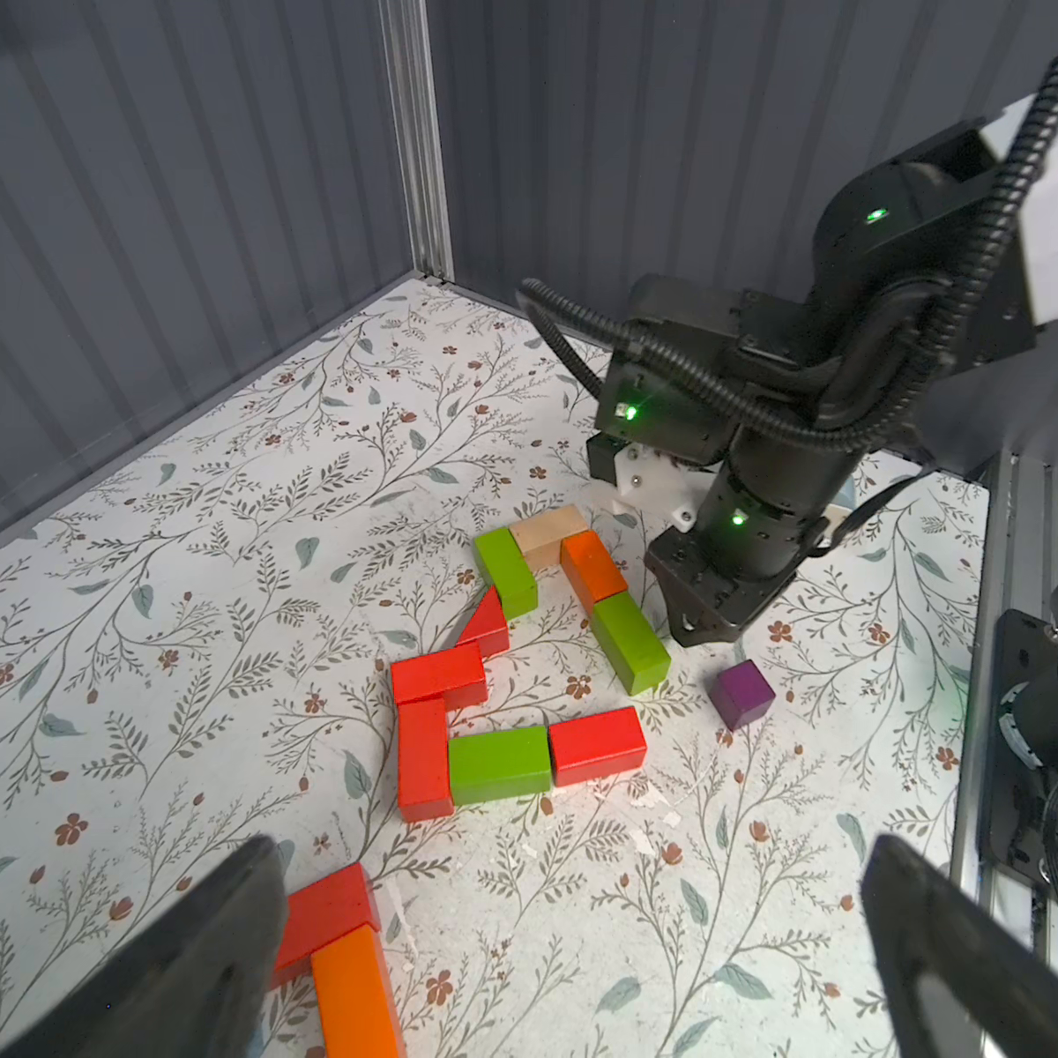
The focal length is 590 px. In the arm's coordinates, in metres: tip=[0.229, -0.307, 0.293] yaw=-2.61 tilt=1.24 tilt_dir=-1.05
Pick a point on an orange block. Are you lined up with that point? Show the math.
Orange block: pixel (350, 967)
Going straight down, the gripper lands at: (547, 1048)
Gap right in the image: about -0.097 m
Gap up in the image: about 0.026 m
Image right, in the arm's axes = (cos(yaw), sin(yaw)) = (cos(-2.61), sin(-2.61)) = (-0.862, -0.507)
Image up, in the arm's axes = (-sin(yaw), cos(yaw)) = (0.507, -0.862)
Move = gap right * image right + gap up * image up = -0.097 * (-0.862, -0.507) + 0.026 * (0.507, -0.862) = (0.097, 0.027) m
Target = tip + move = (0.229, -0.307) + (0.097, 0.027) = (0.326, -0.280) m
Length of the move = sqrt(0.097^2 + 0.027^2) = 0.101 m
Lined up (within 0.02 m)? 0.101 >= 0.02, so no
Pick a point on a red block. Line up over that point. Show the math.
Red block: pixel (597, 743)
Going straight down, the gripper lands at: (547, 1048)
Gap right in the image: about 0.027 m
Gap up in the image: about 0.135 m
Image right, in the arm's axes = (cos(yaw), sin(yaw)) = (cos(-2.61), sin(-2.61)) = (-0.862, -0.507)
Image up, in the arm's axes = (-sin(yaw), cos(yaw)) = (0.507, -0.862)
Move = gap right * image right + gap up * image up = 0.027 * (-0.862, -0.507) + 0.135 * (0.507, -0.862) = (0.045, -0.130) m
Target = tip + move = (0.229, -0.307) + (0.045, -0.130) = (0.274, -0.437) m
Length of the move = sqrt(0.045^2 + (-0.130)^2) = 0.138 m
Lined up to begin with (within 0.02 m)? 0.138 >= 0.02, so no
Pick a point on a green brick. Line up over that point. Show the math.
Green brick: pixel (496, 765)
Going straight down, the gripper lands at: (547, 1048)
Gap right in the image: about -0.033 m
Gap up in the image: about 0.121 m
Image right, in the arm's axes = (cos(yaw), sin(yaw)) = (cos(-2.61), sin(-2.61)) = (-0.862, -0.507)
Image up, in the arm's axes = (-sin(yaw), cos(yaw)) = (0.507, -0.862)
Move = gap right * image right + gap up * image up = -0.033 * (-0.862, -0.507) + 0.121 * (0.507, -0.862) = (0.090, -0.088) m
Target = tip + move = (0.229, -0.307) + (0.090, -0.088) = (0.319, -0.395) m
Length of the move = sqrt(0.090^2 + (-0.088)^2) = 0.126 m
Lined up to begin with (within 0.02 m)? 0.126 >= 0.02, so no
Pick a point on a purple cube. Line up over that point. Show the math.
Purple cube: pixel (743, 696)
Going straight down, the gripper lands at: (547, 1048)
Gap right in the image: about 0.125 m
Gap up in the image: about 0.168 m
Image right, in the arm's axes = (cos(yaw), sin(yaw)) = (cos(-2.61), sin(-2.61)) = (-0.862, -0.507)
Image up, in the arm's axes = (-sin(yaw), cos(yaw)) = (0.507, -0.862)
Move = gap right * image right + gap up * image up = 0.125 * (-0.862, -0.507) + 0.168 * (0.507, -0.862) = (-0.023, -0.208) m
Target = tip + move = (0.229, -0.307) + (-0.023, -0.208) = (0.206, -0.515) m
Length of the move = sqrt((-0.023)^2 + (-0.208)^2) = 0.209 m
Lined up to begin with (within 0.02 m)? 0.209 >= 0.02, so no
